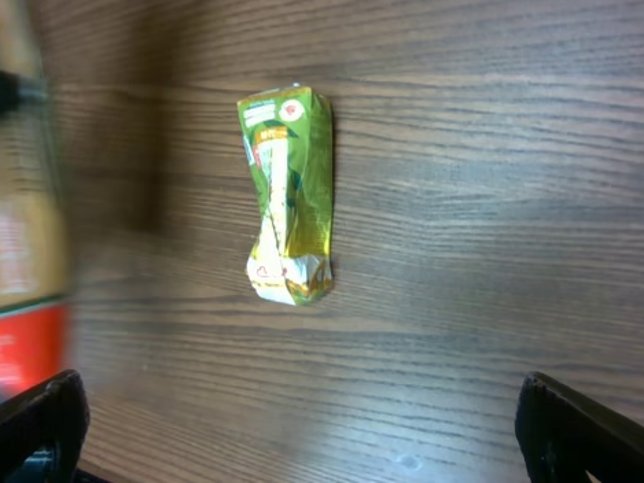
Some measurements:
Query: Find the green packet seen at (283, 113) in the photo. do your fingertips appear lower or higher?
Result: Lower.
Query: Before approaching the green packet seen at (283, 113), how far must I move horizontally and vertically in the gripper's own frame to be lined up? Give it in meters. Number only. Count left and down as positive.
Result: (0.011, -0.025)
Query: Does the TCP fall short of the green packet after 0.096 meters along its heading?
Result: Yes.
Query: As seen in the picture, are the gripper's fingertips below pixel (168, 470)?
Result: No.
